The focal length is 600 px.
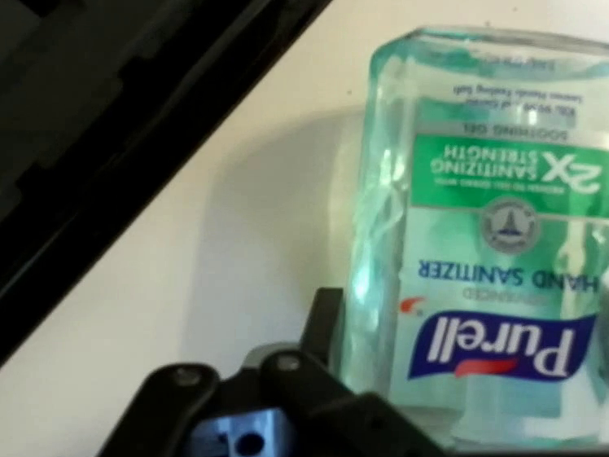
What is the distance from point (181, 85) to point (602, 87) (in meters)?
0.122

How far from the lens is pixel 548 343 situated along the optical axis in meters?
0.132

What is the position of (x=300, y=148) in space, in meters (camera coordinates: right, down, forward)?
(-0.001, -0.025, 0.188)

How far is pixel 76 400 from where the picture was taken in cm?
17.5

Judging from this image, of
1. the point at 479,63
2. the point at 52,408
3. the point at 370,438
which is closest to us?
the point at 370,438

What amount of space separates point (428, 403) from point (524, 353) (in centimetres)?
2.5

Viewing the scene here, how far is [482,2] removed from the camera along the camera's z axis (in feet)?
0.644

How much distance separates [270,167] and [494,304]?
84 millimetres

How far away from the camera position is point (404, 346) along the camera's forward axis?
0.454ft

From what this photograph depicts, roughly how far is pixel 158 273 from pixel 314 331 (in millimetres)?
66

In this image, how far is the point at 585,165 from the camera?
134mm

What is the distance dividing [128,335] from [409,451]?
0.114 meters

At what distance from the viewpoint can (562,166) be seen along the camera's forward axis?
13.4 cm

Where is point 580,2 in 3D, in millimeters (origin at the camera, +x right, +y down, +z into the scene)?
(92, -76, 195)

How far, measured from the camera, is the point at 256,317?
0.583ft

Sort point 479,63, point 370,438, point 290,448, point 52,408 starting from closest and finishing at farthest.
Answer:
point 370,438, point 290,448, point 479,63, point 52,408

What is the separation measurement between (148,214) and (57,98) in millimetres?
43

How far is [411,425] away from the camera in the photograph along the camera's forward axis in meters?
0.092

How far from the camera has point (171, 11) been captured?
0.530ft

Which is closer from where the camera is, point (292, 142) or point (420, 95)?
point (420, 95)

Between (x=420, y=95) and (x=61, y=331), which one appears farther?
(x=61, y=331)

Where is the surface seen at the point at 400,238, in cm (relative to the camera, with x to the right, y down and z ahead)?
(2.3, 0.2, 14.0)

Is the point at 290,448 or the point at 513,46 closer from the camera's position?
the point at 290,448
